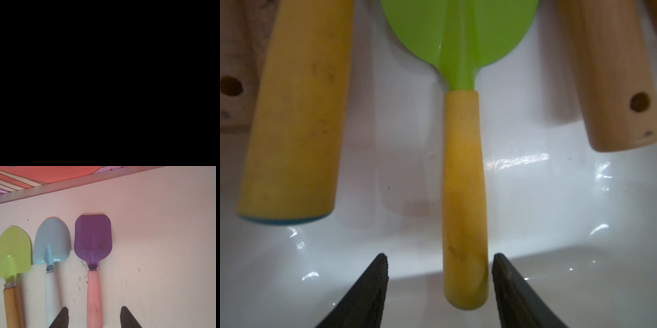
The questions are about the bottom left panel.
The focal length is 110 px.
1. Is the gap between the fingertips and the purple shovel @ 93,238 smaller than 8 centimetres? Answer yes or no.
no
